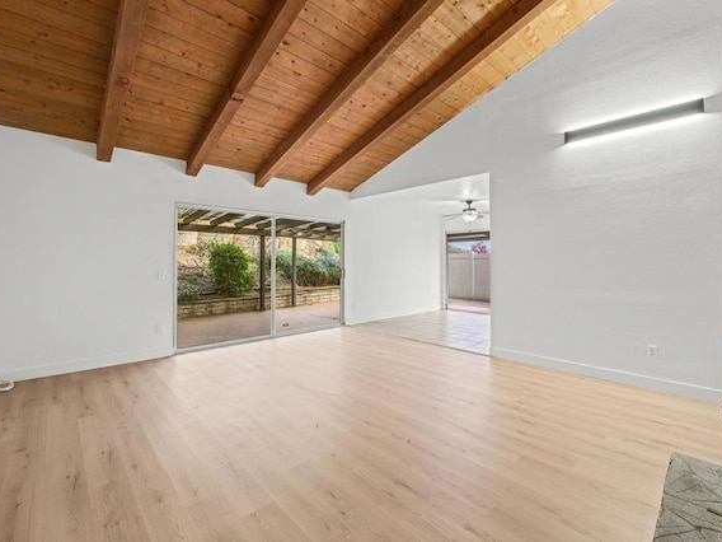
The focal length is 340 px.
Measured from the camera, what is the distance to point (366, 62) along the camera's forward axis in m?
3.47

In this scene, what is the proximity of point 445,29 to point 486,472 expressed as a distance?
401 centimetres

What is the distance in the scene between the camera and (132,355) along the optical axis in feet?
14.1

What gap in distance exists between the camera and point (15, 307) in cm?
355

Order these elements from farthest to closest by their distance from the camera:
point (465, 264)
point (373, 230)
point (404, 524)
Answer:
point (465, 264), point (373, 230), point (404, 524)

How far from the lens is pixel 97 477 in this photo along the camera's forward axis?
1958mm

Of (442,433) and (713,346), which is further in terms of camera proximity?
(713,346)

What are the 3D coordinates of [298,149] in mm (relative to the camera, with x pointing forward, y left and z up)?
(4754, 903, 1722)

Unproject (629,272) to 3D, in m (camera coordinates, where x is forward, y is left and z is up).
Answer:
(3.63, -2.81, -0.02)

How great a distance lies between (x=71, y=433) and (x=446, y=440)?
110 inches

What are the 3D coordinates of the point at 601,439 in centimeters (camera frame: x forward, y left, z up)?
(249, -173, -121)

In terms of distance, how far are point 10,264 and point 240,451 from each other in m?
3.46

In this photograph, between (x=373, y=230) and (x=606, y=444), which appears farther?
(x=373, y=230)

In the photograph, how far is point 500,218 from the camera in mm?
4586

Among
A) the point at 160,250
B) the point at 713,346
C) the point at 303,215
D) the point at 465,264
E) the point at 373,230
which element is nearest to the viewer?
the point at 713,346

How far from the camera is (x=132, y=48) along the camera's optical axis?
2.71 meters

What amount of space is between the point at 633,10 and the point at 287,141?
13.3ft

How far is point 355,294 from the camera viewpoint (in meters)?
7.00

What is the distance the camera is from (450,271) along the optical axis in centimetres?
1118

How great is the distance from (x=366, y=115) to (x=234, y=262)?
149 inches

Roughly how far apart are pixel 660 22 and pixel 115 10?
5.00 meters

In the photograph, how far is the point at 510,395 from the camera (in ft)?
10.9

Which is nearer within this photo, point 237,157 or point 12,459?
point 12,459
